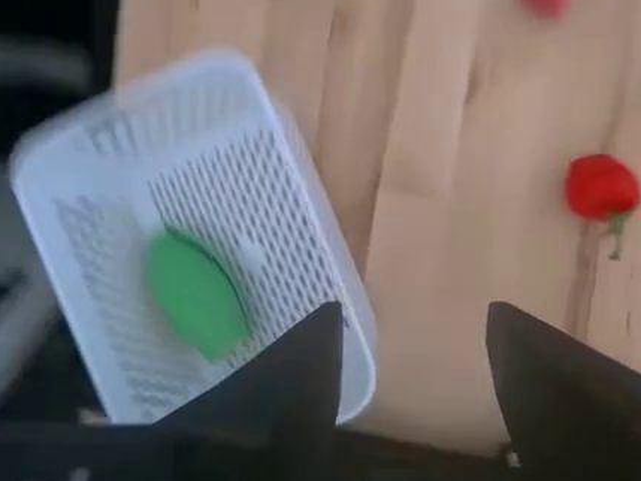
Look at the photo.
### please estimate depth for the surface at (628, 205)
24.9 cm

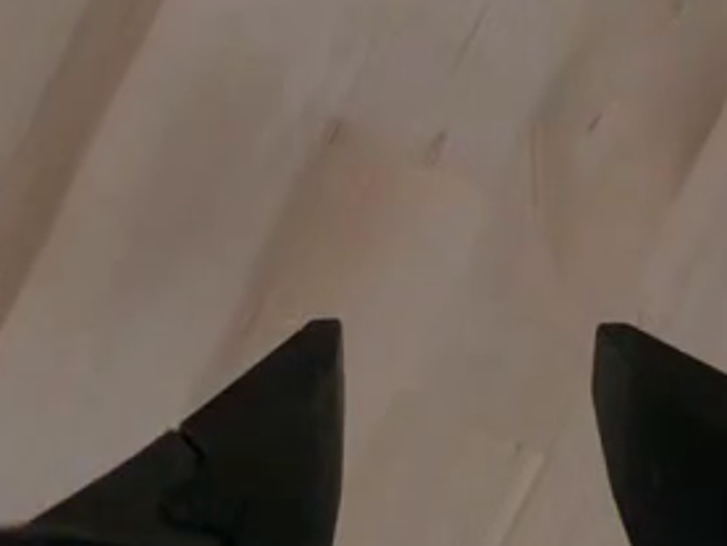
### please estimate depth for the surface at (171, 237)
20.3 cm

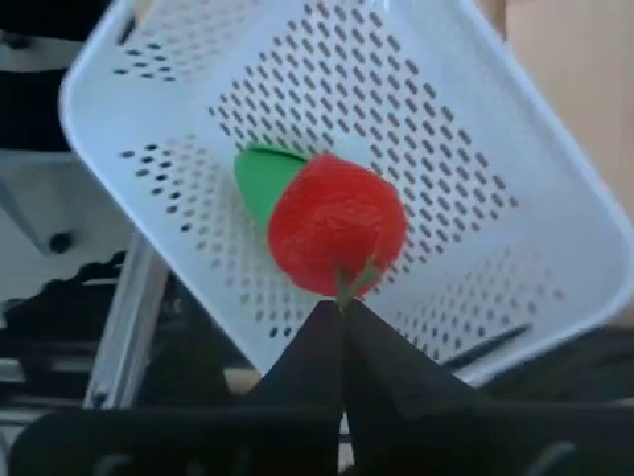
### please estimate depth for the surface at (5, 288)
146.8 cm

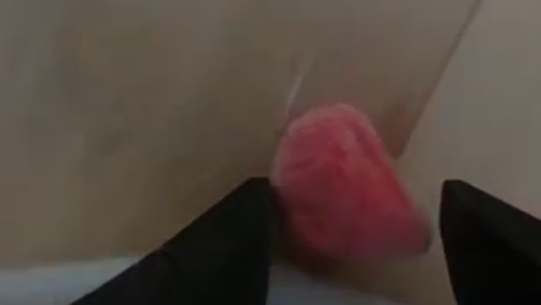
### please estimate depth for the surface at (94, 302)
6.3 cm

